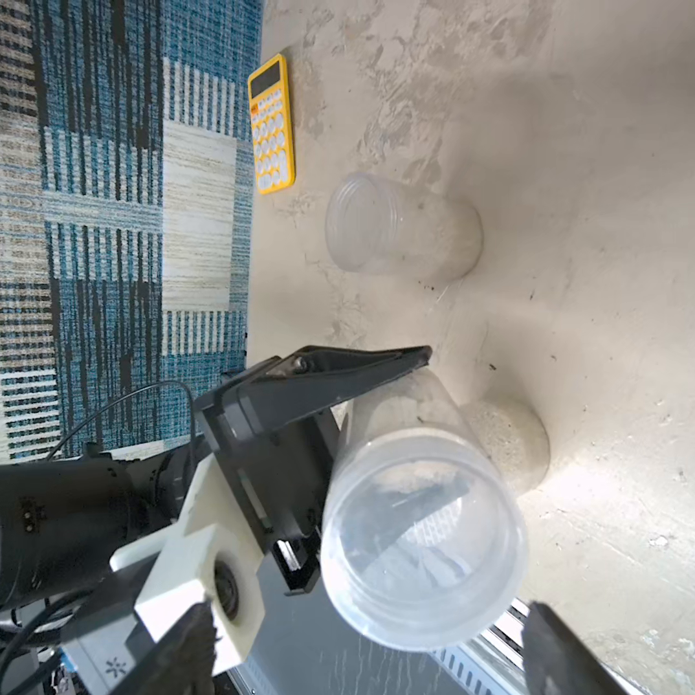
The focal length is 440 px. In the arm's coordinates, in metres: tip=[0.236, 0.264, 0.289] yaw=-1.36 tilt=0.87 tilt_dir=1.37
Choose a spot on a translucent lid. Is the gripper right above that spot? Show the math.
Translucent lid: at (422, 538)
Spot straight below the gripper: (457, 577)
Offset right in the picture ≈ -0.008 m
Offset up in the picture ≈ 0.009 m
Picture right, in the arm's axes = (cos(yaw), sin(yaw)) = (cos(-1.36), sin(-1.36)) = (0.209, -0.978)
Picture up, in the arm's axes = (-sin(yaw), cos(yaw)) = (0.978, 0.209)
Move = offset right * picture right + offset up * picture up = -0.008 * (0.209, -0.978) + 0.009 * (0.978, 0.209) = (0.007, 0.010) m
Goal = tip + move = (0.236, 0.264) + (0.007, 0.010) = (0.243, 0.274) m
Length of the move = sqrt(0.007^2 + 0.010^2) = 0.012 m
Lined up (within 0.02 m)? 0.012 < 0.02, so yes
